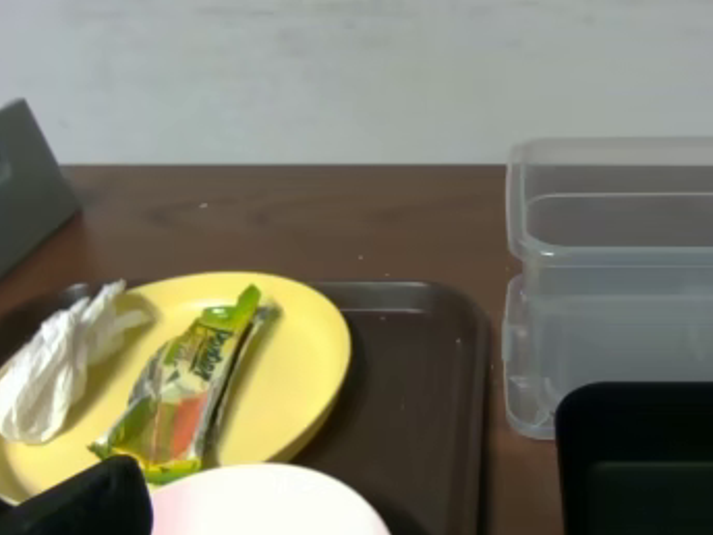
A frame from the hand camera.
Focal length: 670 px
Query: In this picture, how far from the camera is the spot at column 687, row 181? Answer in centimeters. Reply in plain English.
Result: Depth: 35.7 cm.
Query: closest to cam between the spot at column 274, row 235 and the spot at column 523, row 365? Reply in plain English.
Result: The nearer one is the spot at column 523, row 365.
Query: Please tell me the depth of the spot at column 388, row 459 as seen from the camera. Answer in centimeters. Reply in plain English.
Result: The camera is 31.9 cm from the spot at column 388, row 459.
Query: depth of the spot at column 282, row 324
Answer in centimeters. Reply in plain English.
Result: Roughly 41.2 cm.
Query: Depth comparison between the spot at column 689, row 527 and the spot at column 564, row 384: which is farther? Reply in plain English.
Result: The spot at column 564, row 384 is deeper.
